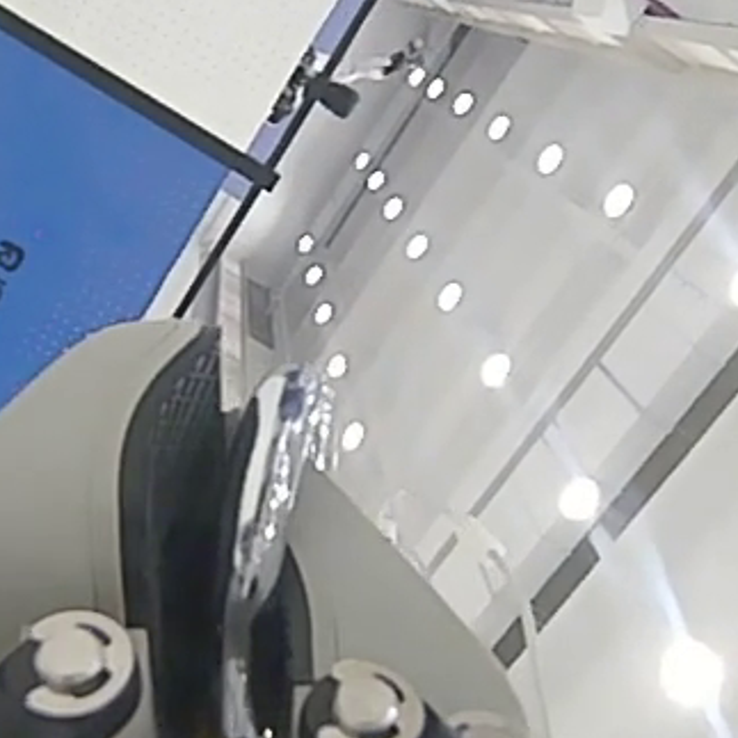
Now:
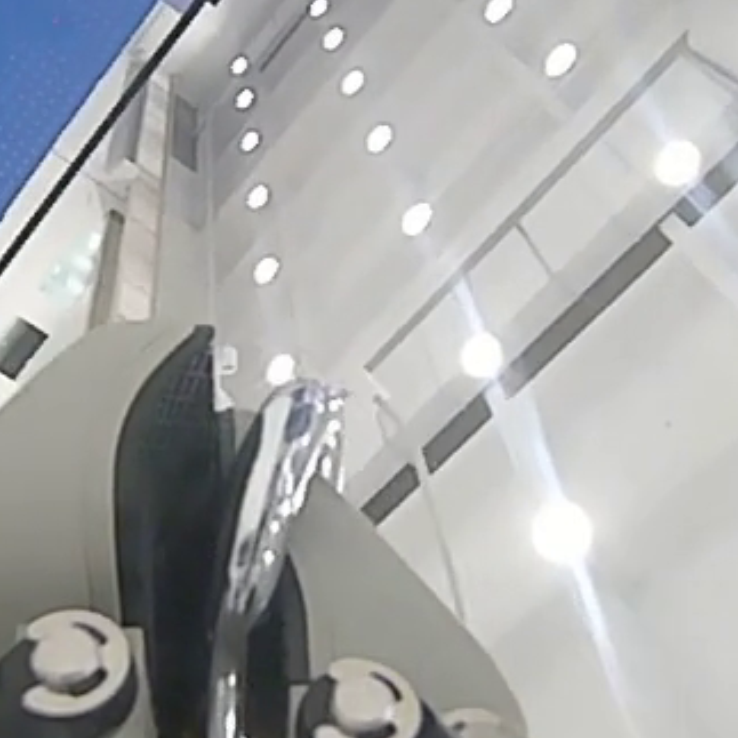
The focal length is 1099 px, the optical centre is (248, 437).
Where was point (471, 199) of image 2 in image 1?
[549, 345]
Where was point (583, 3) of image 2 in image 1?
[634, 144]
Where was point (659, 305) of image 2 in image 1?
out of view
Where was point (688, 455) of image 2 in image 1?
out of view
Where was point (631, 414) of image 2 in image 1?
out of view
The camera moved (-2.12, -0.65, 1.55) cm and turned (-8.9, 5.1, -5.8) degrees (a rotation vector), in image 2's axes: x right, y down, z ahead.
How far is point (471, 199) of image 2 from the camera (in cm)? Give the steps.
Match in image 1: (549, 345)
Lens distortion: small
Corrected for the turn = (549, 345) rotated by (8.9, -5.1, 5.8) degrees = (468, 200)
Parallax in x = 468 - 471 = -3 px, too small to triangulate
Depth by eye ≈ 984.5 cm
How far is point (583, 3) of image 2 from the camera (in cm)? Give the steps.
Match in image 1: (634, 144)
Lens distortion: small
Corrected for the turn = (634, 144) rotated by (8.9, -5.1, 5.8) degrees = (581, 1)
Parallax in x = 581 - 583 = -2 px, too small to triangulate
Depth by eye ≈ 970.8 cm
